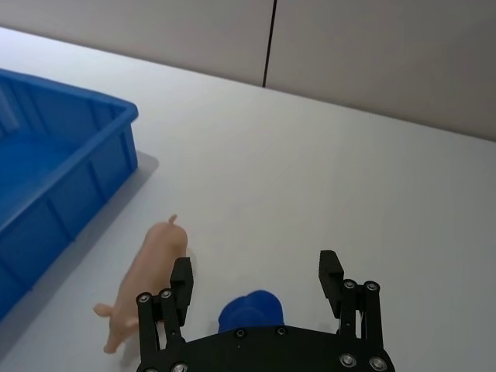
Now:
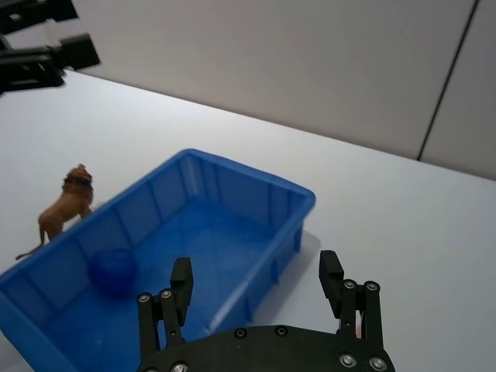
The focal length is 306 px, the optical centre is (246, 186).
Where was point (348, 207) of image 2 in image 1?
[191, 130]
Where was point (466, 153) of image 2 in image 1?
[299, 77]
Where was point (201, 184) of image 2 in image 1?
[19, 113]
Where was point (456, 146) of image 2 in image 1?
[290, 71]
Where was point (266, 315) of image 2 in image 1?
[92, 234]
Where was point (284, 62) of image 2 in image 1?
out of view
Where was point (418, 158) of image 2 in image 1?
[263, 85]
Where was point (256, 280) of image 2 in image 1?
[57, 187]
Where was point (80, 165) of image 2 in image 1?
out of view
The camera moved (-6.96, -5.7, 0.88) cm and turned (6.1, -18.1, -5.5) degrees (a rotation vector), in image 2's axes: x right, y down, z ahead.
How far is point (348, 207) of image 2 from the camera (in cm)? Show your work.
In image 1: (191, 130)
Lens distortion: small
Without the rotation = (191, 130) rotated by (-6.1, 18.1, 5.5) degrees = (293, 163)
Disparity in x = 293 − 348 = -55 px
Pixels from centre = 293 − 246 = 47 px
Depth = (focal length × move right − pixels from centre × move ahead) ÷ disparity = (306 × (-6.96) − 47 × 0.88) ÷ (-55) = (-2129.76 − 41.36) ÷ (-55) = -2171.12 ÷ (-55) = 39.5 cm
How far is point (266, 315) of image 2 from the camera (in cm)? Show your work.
In image 1: (92, 234)
Lens distortion: small
Without the rotation = (92, 234) rotated by (-6.1, 18.1, 5.5) degrees = (193, 252)
Disparity in x = 193 − 266 = -73 px
Pixels from centre = 193 − 246 = -53 px
Depth = (focal length × move right − pixels from centre × move ahead) ÷ disparity = (306 × (-6.96) − (-53) × 0.88) ÷ (-73) = (-2129.76 − (-46.64)) ÷ (-73) = -2083.12 ÷ (-73) = 28.5 cm
